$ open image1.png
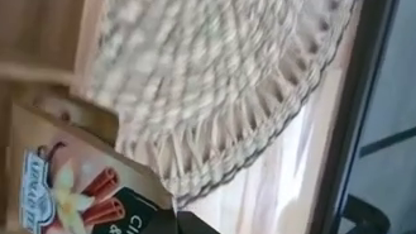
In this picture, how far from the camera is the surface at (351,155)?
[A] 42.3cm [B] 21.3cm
A

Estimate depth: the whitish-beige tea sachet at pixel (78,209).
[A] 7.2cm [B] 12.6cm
B

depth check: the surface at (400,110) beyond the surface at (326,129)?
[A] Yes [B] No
A

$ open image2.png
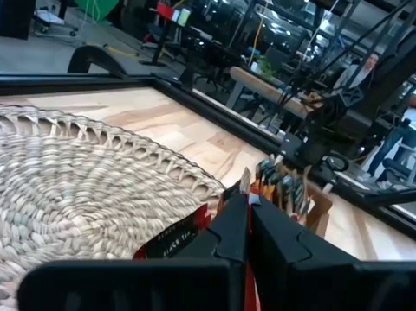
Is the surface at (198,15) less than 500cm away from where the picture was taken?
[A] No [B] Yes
B

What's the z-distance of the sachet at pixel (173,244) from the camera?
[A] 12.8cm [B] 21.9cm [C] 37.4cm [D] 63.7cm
A

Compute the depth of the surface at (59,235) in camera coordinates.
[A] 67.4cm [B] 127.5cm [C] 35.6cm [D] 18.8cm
D

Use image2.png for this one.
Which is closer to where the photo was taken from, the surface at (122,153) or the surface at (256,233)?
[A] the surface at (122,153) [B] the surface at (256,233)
B

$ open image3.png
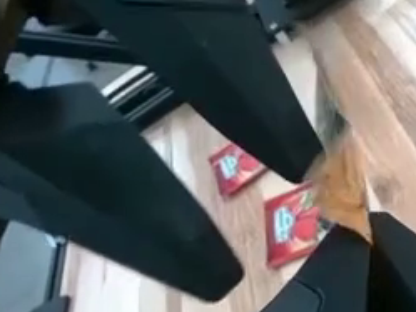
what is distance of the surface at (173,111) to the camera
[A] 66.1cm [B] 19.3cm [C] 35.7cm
A

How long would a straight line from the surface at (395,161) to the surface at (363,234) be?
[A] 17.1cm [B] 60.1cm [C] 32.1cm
C

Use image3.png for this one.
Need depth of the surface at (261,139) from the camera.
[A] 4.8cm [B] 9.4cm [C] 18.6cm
B

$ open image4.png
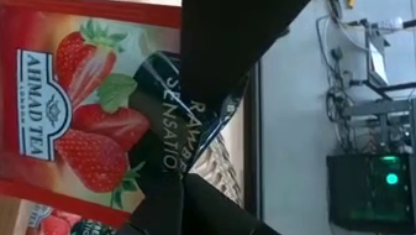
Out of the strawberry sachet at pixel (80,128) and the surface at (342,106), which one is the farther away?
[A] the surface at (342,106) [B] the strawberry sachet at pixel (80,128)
A

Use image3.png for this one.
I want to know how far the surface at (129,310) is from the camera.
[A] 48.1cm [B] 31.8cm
A

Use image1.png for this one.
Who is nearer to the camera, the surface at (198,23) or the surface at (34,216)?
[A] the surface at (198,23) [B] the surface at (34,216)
B

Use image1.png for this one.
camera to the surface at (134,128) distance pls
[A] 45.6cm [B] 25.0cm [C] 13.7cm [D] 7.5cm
B

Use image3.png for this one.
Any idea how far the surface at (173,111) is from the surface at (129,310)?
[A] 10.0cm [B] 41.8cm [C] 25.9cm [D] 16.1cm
C

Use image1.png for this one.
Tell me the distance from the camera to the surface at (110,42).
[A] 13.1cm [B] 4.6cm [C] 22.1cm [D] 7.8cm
C

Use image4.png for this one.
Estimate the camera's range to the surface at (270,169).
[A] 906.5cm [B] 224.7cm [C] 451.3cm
B

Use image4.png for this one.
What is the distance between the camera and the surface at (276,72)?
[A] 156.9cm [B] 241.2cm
B

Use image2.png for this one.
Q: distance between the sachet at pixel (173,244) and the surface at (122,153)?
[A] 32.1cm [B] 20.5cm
B

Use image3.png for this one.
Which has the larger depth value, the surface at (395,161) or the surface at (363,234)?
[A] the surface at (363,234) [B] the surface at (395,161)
B

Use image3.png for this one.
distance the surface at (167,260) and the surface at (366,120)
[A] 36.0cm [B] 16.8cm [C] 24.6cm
A

